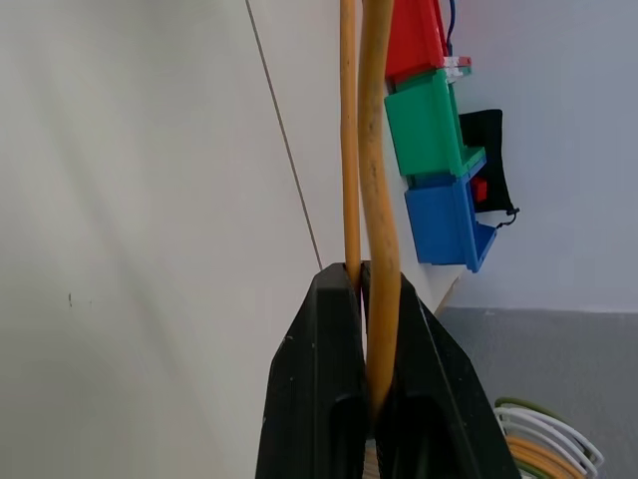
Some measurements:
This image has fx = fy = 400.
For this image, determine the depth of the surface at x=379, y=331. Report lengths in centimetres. Approx. 6.1 centimetres.
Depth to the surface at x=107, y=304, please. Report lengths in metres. Approx. 0.187 metres.
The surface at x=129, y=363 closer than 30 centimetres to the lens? Yes.
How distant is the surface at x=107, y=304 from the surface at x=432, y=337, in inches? Approx. 6.7 inches.
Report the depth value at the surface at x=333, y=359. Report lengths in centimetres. Approx. 6.1 centimetres.
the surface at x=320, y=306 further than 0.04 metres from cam Yes.
